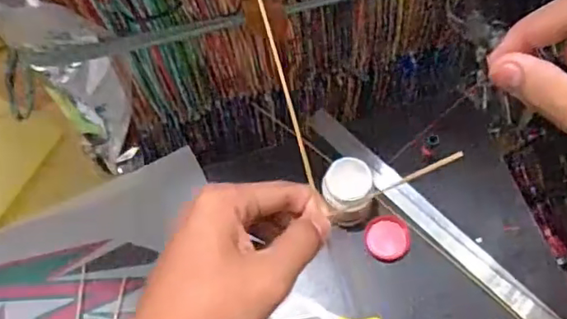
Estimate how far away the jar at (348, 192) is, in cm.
65.9
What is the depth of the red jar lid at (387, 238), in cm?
67.8
